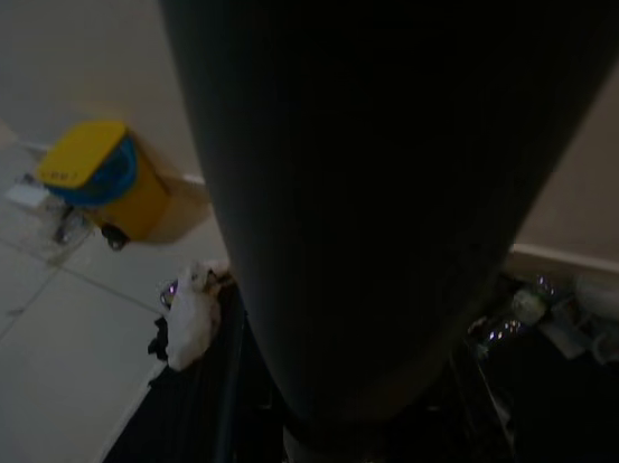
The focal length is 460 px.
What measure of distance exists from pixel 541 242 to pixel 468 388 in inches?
23.99

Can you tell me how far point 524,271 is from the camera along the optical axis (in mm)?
649

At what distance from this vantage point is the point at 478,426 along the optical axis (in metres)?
0.064

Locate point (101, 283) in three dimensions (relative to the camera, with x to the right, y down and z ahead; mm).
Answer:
(-441, 110, 933)

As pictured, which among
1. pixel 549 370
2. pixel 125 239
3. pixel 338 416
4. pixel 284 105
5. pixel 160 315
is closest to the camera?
pixel 284 105

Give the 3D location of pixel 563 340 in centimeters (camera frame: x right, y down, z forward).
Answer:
(33.5, 14.4, 59.2)

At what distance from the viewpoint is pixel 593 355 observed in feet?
1.875

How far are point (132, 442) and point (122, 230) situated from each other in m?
0.434

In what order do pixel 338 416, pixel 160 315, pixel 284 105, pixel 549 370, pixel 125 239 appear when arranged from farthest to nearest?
pixel 125 239, pixel 160 315, pixel 549 370, pixel 338 416, pixel 284 105

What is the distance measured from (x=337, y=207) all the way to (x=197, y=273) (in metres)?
0.755

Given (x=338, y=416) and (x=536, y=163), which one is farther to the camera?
(x=338, y=416)

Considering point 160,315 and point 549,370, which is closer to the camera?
point 549,370

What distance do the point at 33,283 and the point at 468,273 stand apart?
1148 mm

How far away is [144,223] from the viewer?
957mm

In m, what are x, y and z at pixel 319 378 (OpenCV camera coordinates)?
(0.001, 0.021, 0.062)

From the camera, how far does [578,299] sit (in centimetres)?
59.5

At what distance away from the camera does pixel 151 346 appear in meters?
0.746

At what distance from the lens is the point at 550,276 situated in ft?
2.062

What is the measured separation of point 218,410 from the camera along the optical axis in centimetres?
6.4

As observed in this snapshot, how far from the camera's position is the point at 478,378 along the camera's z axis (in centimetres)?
7.2

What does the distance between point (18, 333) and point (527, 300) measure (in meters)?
0.970

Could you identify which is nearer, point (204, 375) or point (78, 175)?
point (204, 375)
